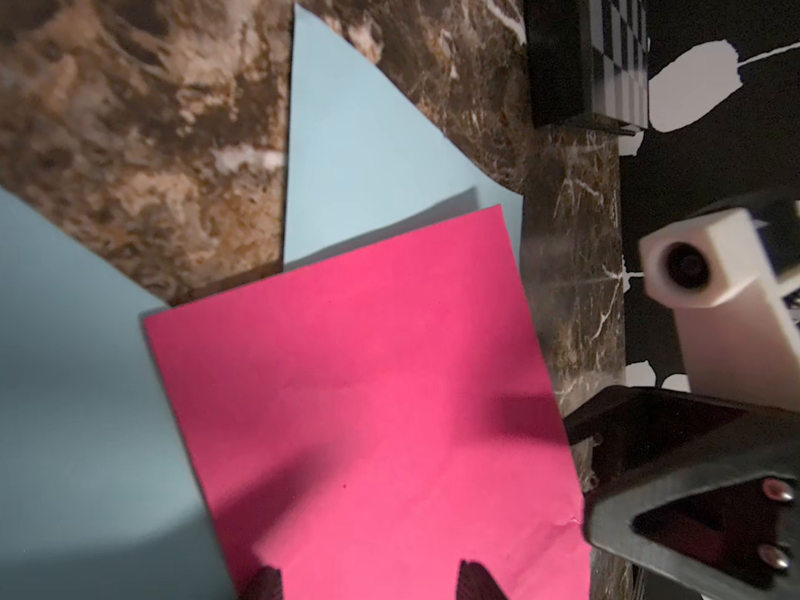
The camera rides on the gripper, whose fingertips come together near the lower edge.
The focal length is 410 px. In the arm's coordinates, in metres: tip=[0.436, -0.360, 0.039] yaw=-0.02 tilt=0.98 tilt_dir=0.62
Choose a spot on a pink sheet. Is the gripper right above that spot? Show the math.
Pink sheet: pixel (359, 423)
Spot straight below the gripper: (319, 562)
Offset right in the picture ~ 0.015 m
Offset up in the picture ~ 0.031 m
Picture right, in the arm's axes = (cos(yaw), sin(yaw)) = (cos(-0.02), sin(-0.02)) = (1.000, -0.020)
Picture up, in the arm's axes = (-sin(yaw), cos(yaw)) = (0.020, 1.000)
Move = offset right * picture right + offset up * picture up = 0.015 * (1.000, -0.020) + 0.031 * (0.020, 1.000) = (0.016, 0.031) m
New position = tip + move = (0.436, -0.360) + (0.016, 0.031) = (0.452, -0.329) m
Distance to move = sqrt(0.016**2 + 0.031**2) = 0.035 m
Lined up (within 0.02 m)? 0.035 >= 0.02, so no
